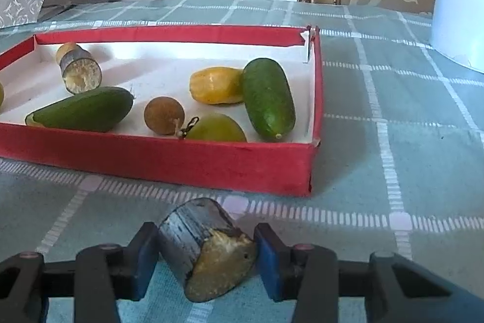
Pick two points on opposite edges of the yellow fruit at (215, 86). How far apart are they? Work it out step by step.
True size ~ 2.8 cm
Edge pixels: (215, 66), (216, 104)
Size in the image = sqrt((216 - 215)**2 + (104 - 66)**2) = 38 px
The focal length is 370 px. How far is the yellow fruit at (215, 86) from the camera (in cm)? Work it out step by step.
Depth = focal length * true size / size in the image = 370 * 2.8 / 38 = 27.3 cm
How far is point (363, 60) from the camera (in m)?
0.35
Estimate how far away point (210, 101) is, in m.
0.27
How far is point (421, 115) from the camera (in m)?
0.26
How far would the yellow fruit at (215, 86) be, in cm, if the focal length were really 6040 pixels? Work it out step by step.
Depth = focal length * true size / size in the image = 6040 * 2.8 / 38 = 445.1 cm
